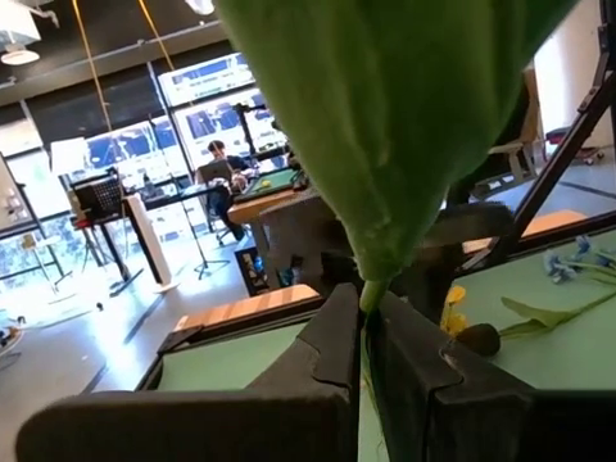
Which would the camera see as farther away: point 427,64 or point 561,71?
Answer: point 561,71
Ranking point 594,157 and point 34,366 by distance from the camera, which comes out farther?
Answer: point 594,157
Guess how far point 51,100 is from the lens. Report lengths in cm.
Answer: 392
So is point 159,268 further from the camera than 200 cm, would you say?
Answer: yep
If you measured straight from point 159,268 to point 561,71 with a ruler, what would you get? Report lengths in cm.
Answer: 405
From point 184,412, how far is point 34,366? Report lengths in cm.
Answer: 356
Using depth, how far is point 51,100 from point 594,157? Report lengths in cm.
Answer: 495
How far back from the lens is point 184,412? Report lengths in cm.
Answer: 4
